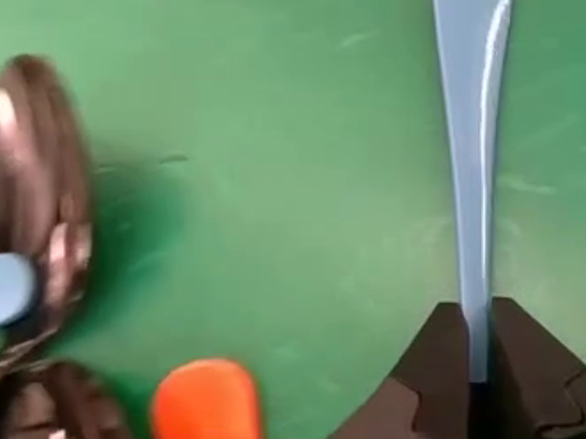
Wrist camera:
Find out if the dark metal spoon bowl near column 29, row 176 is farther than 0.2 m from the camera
no
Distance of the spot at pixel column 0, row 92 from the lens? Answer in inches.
5.6 in
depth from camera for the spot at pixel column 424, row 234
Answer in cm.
12.6 cm
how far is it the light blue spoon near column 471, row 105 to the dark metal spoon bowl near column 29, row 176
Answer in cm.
10.1 cm
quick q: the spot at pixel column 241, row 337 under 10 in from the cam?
yes
